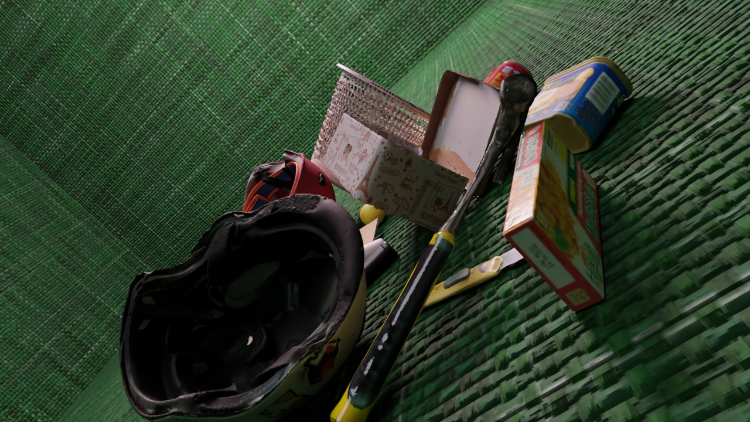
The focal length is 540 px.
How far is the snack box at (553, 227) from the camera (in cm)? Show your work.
Edge pixels: (547, 125), (560, 298)
Physical size: about 13.1 cm
Size in the image = sqrt((560 - 547)^2 + (298 - 125)^2) = 173 px
Distance = focal length * physical size / size in the image = 540 * 13.1 / 173 = 40.9 cm
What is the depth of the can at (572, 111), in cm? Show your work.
Edge pixels: (612, 60), (556, 134)
Physical size: about 9.8 cm
Size in the image = sqrt((612 - 556)^2 + (134 - 60)^2) = 93 px
Distance = focal length * physical size / size in the image = 540 * 9.8 / 93 = 56.9 cm
